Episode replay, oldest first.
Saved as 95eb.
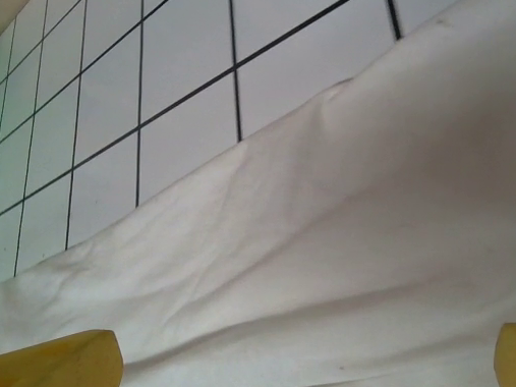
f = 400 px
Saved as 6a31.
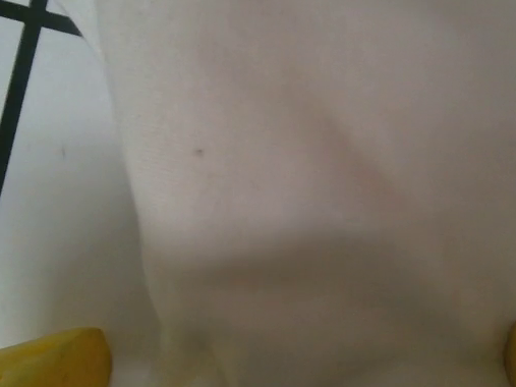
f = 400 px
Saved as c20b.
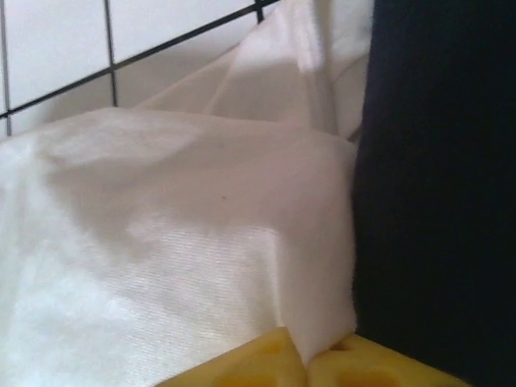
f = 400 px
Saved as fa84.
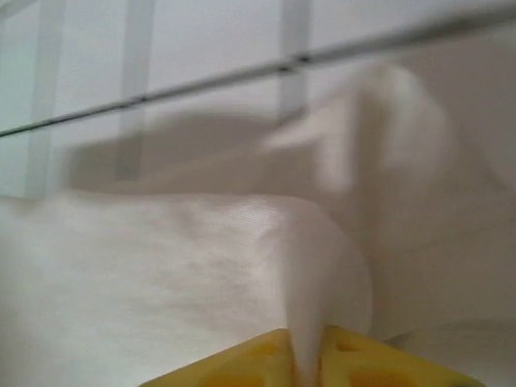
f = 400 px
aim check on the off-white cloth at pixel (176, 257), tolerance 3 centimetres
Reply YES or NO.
NO.

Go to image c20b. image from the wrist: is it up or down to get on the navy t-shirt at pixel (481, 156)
Up.

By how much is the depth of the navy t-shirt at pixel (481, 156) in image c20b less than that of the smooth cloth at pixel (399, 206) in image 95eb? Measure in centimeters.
4.6 centimetres.

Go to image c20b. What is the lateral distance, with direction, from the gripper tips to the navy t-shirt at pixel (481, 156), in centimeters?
Right by 5.2 centimetres.

